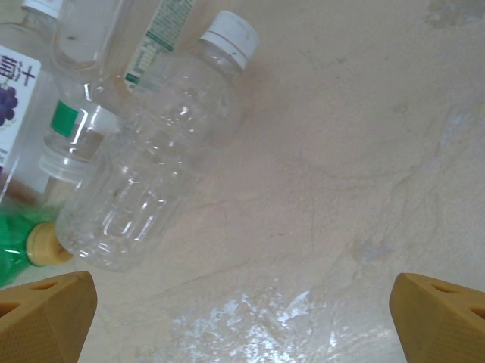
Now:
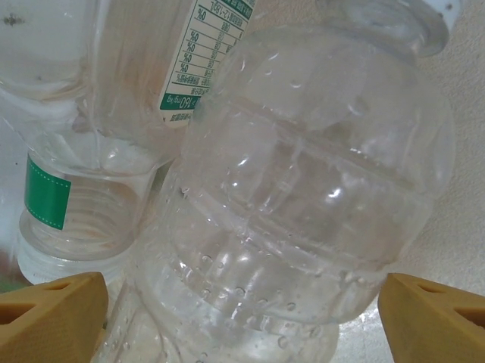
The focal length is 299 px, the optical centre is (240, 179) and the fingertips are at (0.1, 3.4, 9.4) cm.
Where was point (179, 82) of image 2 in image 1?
[134, 69]
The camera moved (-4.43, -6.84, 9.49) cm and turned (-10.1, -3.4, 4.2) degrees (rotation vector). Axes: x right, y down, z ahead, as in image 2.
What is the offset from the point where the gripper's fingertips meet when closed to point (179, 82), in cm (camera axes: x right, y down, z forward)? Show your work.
Match in image 1: (134, 69)
Lens distortion: small
With the camera's turn undone = (134, 69) rotated by (10.1, 3.4, -4.2) degrees = (136, 16)
Disparity in y = 16 - 82 = -66 px
Pixels from centre = 16 - 179 = -163 px
Depth = (focal length * move down - pixels from centre * move ahead) / disparity = (299 * (-6.84) - (-163) * 9.49) / (-66) = (-2045.16 - (-1546.87)) / (-66) = -498.29 / (-66) = 7.5 cm
Right of the camera = (x - centre x) * depth / focal length = (179 - 240) * 7.5 / 299 = -1.5 cm
Down from the camera = (y - centre y) * depth / focal length = (82 - 179) * 7.5 / 299 = -2.4 cm
From the fingertips = (right, down, depth) - fingertips = (-1.5, -2.4, 7.5) - (0.1, 3.4, 9.4) = (-1.6, -5.8, -1.9) cm
Is that point where the fingertips would close? no
